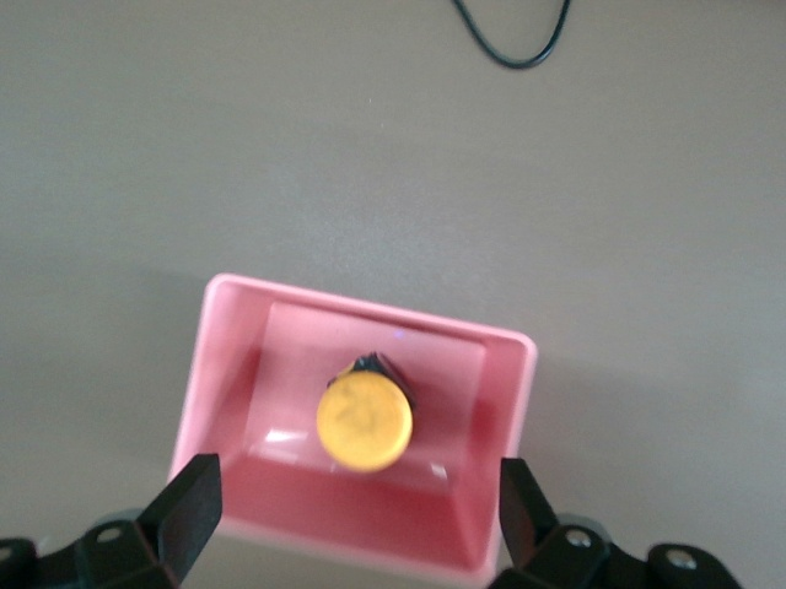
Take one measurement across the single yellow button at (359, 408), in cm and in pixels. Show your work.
Physical size ≈ 4.0 cm
Endpoints: (335, 378), (398, 456)
Size in pixels = √((398 - 335)² + (456 - 378)²) = 100 px
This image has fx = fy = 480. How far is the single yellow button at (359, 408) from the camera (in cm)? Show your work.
Depth = focal length × physical size / size in pixels = 480 × 4.0 / 100 = 19.2 cm
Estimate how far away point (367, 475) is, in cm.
26.9
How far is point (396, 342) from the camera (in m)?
0.27
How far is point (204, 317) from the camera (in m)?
0.20
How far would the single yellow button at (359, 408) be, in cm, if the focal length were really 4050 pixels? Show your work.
Depth = focal length × physical size / size in pixels = 4050 × 4.0 / 100 = 162.0 cm
